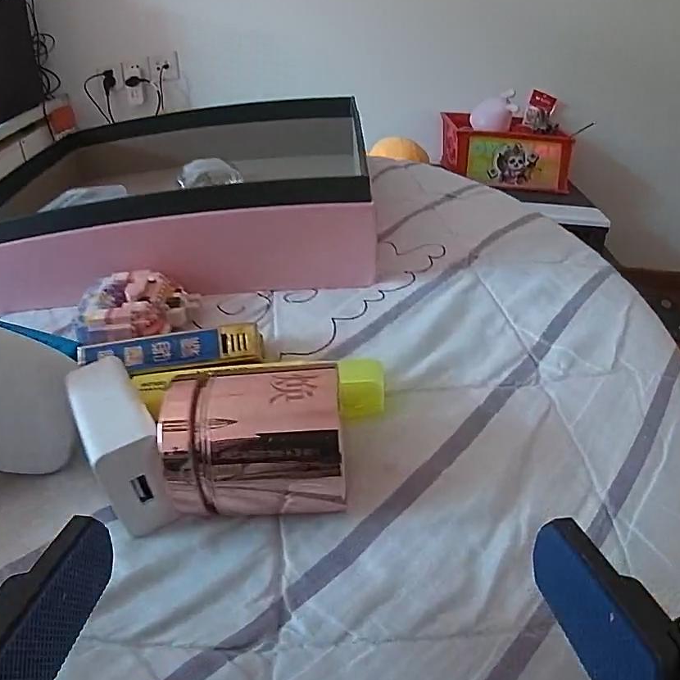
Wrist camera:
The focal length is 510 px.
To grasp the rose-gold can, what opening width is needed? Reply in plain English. The real width of the rose-gold can is roughly 5.0 centimetres.
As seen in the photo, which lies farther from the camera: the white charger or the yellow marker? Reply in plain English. Of the white charger and the yellow marker, the one farther from the camera is the yellow marker.
